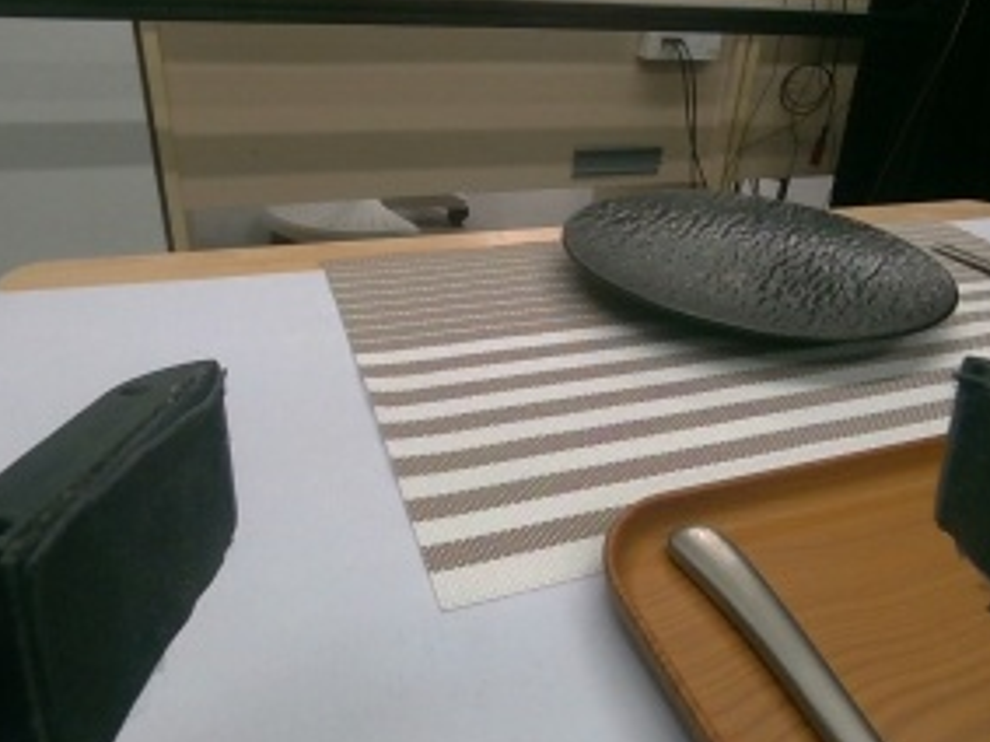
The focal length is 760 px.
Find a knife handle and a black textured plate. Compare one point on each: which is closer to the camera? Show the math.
Knife handle: pixel (708, 558), depth ≈ 22.1 cm
Black textured plate: pixel (764, 267), depth ≈ 43.2 cm
Comparison: 22.1 < 43.2
Answer: knife handle
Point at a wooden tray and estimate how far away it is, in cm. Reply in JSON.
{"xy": [967, 698], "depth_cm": 18.9}
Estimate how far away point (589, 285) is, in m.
0.418
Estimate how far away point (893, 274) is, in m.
0.415
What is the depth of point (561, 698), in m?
0.187
